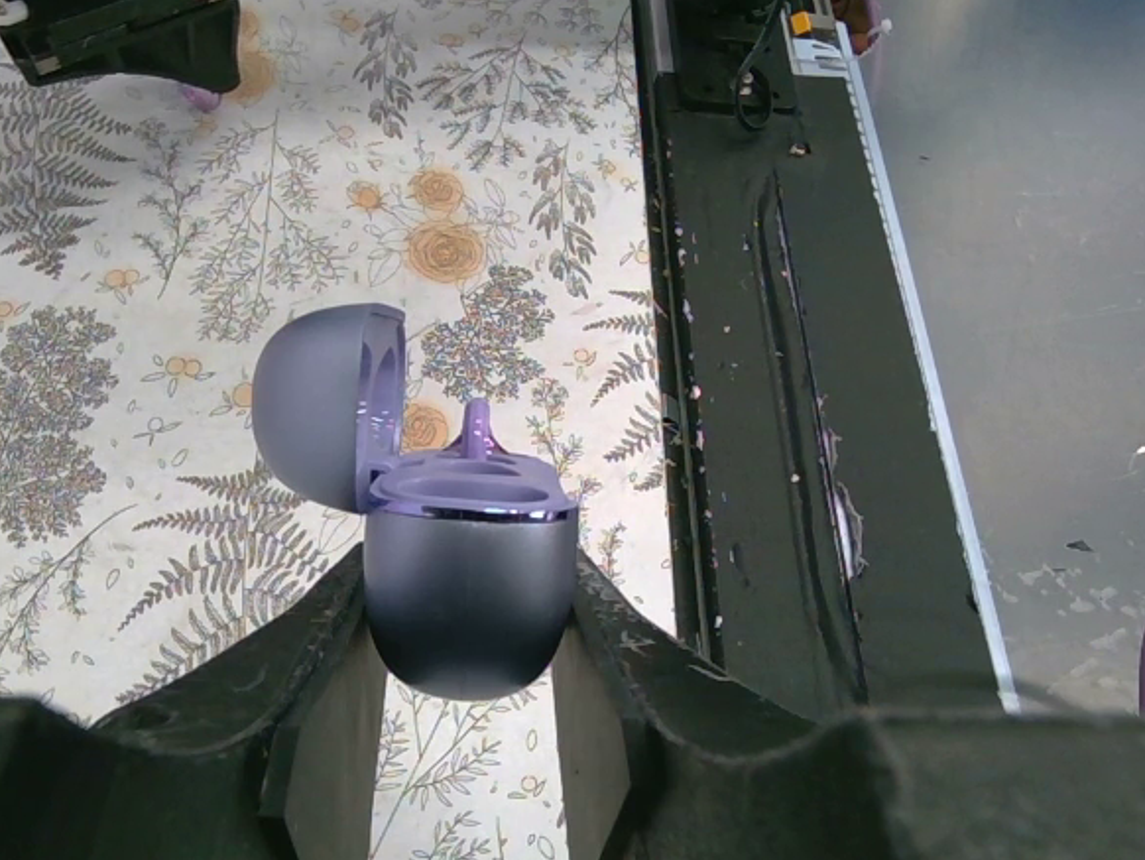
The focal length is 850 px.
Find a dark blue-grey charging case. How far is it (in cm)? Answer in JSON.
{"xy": [469, 510], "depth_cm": 9.7}
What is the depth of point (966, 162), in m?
0.495
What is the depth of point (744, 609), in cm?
36.6
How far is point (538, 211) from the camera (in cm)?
45.5
